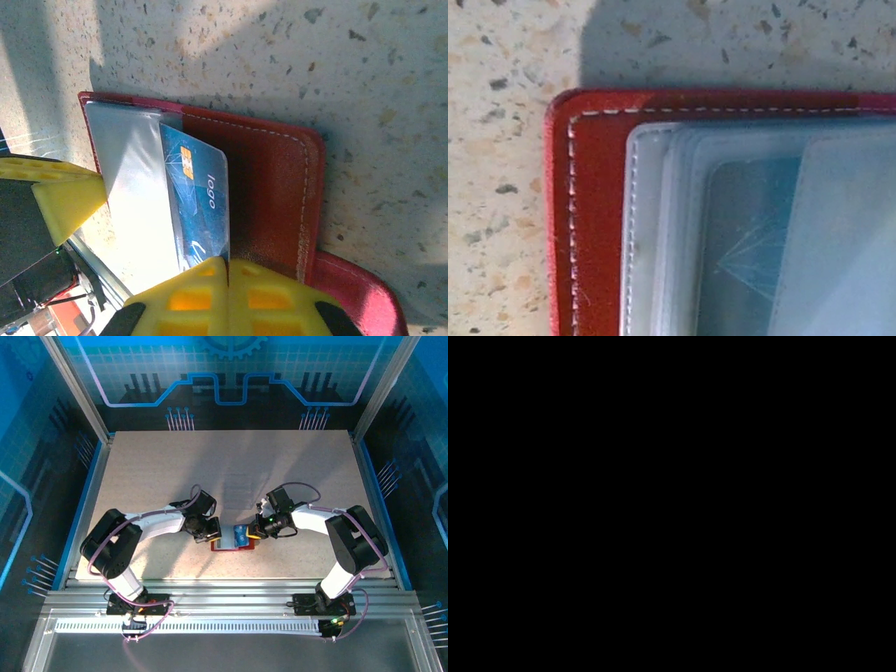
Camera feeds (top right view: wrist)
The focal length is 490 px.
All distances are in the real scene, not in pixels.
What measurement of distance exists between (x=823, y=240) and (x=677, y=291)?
32mm

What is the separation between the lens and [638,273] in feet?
0.282

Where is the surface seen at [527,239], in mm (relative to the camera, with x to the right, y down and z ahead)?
(-23, 12, 81)

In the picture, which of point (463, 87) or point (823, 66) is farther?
point (823, 66)

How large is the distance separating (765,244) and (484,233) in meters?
0.049

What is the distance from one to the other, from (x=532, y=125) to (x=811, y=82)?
1.99 inches

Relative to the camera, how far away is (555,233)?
0.264 feet

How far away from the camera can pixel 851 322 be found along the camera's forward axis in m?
0.106

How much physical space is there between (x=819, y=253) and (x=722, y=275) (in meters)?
0.022

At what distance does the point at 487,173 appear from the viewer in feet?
0.246

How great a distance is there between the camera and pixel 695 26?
7.9 centimetres

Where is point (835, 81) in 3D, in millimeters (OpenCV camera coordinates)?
(32, -17, 93)

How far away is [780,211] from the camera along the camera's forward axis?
90 millimetres

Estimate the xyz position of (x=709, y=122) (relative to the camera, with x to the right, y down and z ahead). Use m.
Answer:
(0.006, -0.008, 0.083)

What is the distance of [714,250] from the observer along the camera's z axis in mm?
88

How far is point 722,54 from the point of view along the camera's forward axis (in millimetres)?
83

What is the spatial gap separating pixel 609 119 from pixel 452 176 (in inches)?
0.95

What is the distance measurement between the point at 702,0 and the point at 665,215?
0.035 meters

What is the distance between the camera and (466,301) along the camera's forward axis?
0.080 metres
